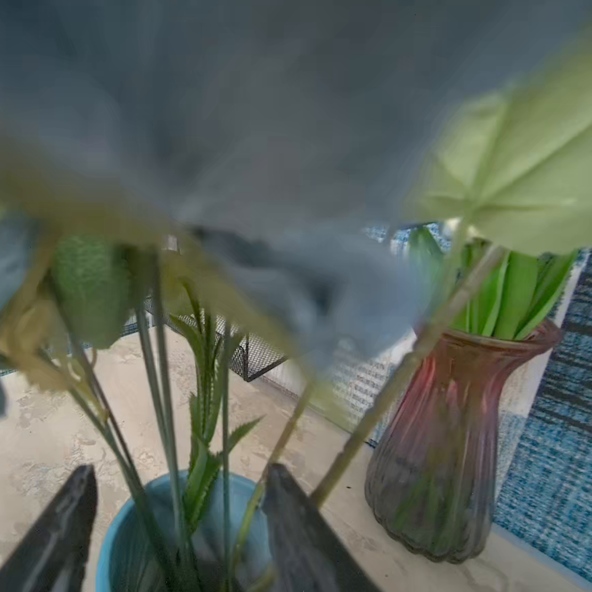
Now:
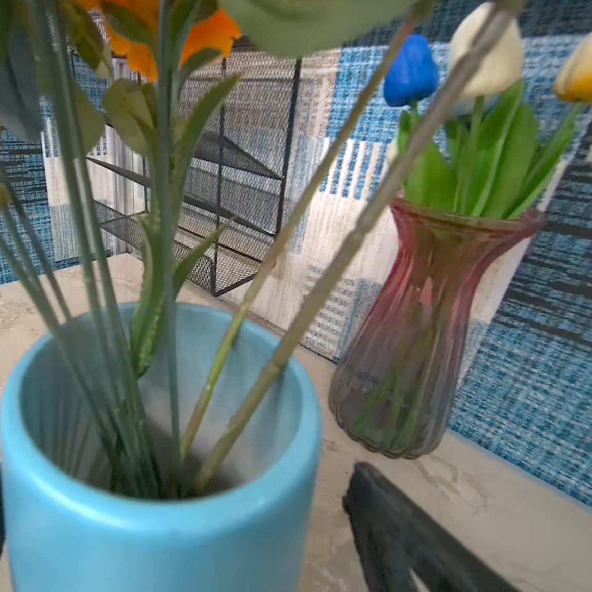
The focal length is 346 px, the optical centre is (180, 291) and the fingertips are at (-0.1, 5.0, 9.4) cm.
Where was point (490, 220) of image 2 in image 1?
[502, 340]
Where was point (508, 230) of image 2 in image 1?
[521, 349]
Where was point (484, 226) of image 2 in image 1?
[497, 346]
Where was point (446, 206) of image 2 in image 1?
[460, 324]
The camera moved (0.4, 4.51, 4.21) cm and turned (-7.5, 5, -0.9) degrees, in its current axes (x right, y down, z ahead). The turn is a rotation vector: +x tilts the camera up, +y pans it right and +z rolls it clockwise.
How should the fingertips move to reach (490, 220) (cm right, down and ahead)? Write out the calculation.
Same point in image 1: (502, 340)
Lens distortion: small, but non-square pixels can throw off triangulation
Estimated depth ≈ 22.5 cm
Right of the camera ≈ 20.2 cm
Down from the camera ≈ -4.3 cm
Offset = (right, down, depth) - fingertips = (20.2, -4.3, 22.5) - (-0.1, 5.0, 9.4) = (20.3, -9.3, 13.1) cm
Would closing now pinch that exact spot? no
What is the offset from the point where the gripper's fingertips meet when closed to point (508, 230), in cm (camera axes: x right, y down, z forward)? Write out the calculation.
Same point in image 1: (521, 349)
Lens distortion: small, but non-square pixels can throw off triangulation
Estimated depth ≈ 22.5 cm
Right of the camera ≈ 21.4 cm
Down from the camera ≈ -3.7 cm
Offset = (right, down, depth) - fingertips = (21.4, -3.7, 22.5) - (-0.1, 5.0, 9.4) = (21.5, -8.7, 13.1) cm
Would closing now pinch that exact spot? no
